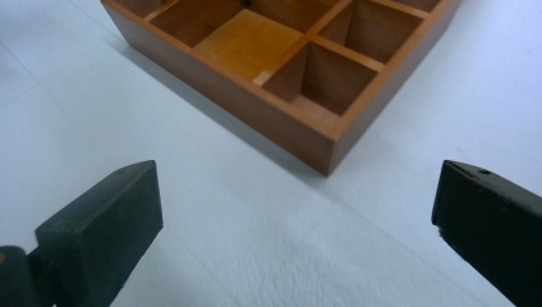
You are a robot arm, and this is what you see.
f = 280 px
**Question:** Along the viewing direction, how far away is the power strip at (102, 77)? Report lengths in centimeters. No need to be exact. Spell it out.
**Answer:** not in frame

**Question:** Depth of the point at (105, 246) from the viewer? Report lengths in centimeters. No need to be exact. Spell it out.
**Answer:** six centimetres

**Question:** Does this frame include the box?
**Answer:** yes

